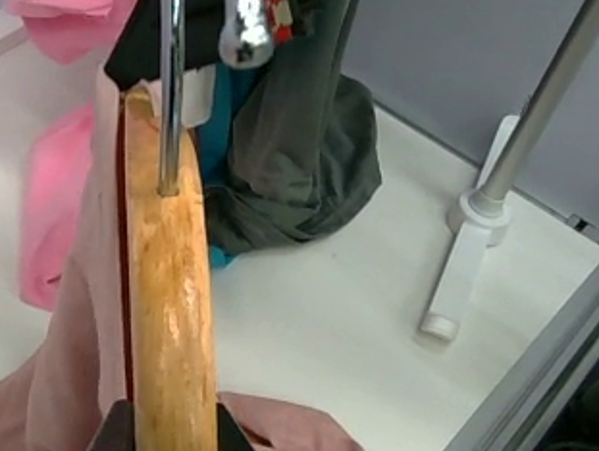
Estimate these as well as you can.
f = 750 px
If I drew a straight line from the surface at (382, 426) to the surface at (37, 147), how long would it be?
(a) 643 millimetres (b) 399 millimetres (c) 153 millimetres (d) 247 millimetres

(b)

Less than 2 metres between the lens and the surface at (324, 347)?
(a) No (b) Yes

(b)

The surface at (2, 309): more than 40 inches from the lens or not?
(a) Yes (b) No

(b)

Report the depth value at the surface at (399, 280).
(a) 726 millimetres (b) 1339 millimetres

(a)

